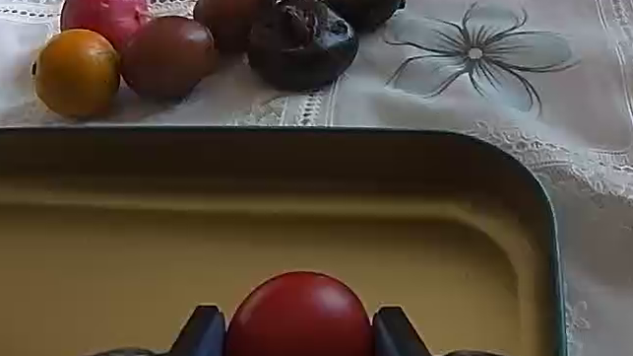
If the camera moved only as far as the red cherry tomato at [295, 353] is away, would it still fall short of the dark fruit at [301, 46]?
yes
Stretching a string straight from the camera to each, which of the dark fruit at [301, 46] or the red cherry tomato at [295, 353] needs less string?
the red cherry tomato
